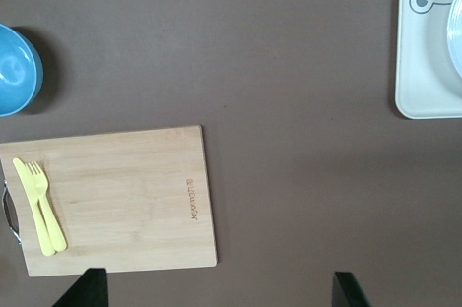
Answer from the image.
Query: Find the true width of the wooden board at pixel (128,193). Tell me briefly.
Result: Maybe 12.8 inches.
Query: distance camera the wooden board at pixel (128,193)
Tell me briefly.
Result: Roughly 24.3 inches from the viewpoint.
